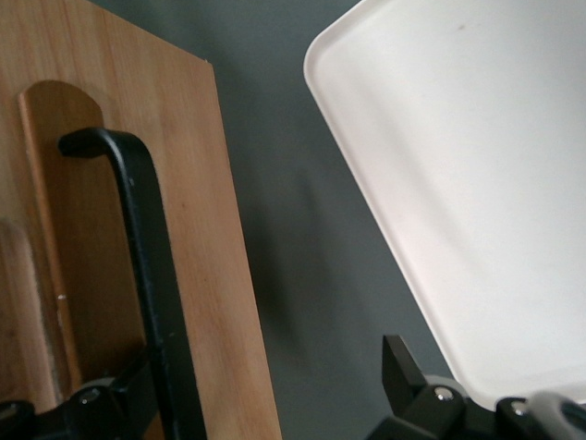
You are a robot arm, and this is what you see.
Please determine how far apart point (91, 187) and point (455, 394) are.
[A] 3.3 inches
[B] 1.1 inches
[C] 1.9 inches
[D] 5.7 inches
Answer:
D
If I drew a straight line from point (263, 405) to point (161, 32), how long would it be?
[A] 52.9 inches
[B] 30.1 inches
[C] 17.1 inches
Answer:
C
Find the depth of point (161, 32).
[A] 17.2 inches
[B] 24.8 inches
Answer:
A
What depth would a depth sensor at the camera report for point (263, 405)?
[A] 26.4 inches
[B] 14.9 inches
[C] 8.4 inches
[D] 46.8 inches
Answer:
C
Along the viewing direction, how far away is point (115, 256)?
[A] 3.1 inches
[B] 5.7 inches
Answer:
B
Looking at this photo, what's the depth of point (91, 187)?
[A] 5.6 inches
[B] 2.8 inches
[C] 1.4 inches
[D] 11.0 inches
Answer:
A
